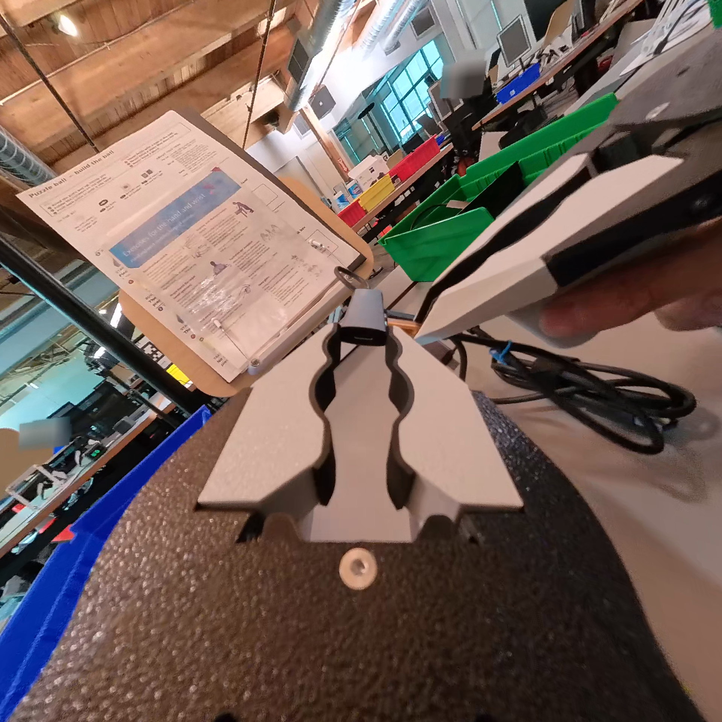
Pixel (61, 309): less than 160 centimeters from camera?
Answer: Yep.
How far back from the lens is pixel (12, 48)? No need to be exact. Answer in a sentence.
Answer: I'd estimate 257 centimeters.
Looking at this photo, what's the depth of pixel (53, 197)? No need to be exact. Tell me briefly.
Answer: 46 centimeters, roughly.
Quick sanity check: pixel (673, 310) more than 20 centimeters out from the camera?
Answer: Nope.
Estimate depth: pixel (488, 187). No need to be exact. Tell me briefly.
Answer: Looks like 46 centimeters.
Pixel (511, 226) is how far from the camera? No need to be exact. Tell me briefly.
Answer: 14 centimeters from the camera.
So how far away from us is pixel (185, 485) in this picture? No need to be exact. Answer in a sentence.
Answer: The depth is 7 centimeters.
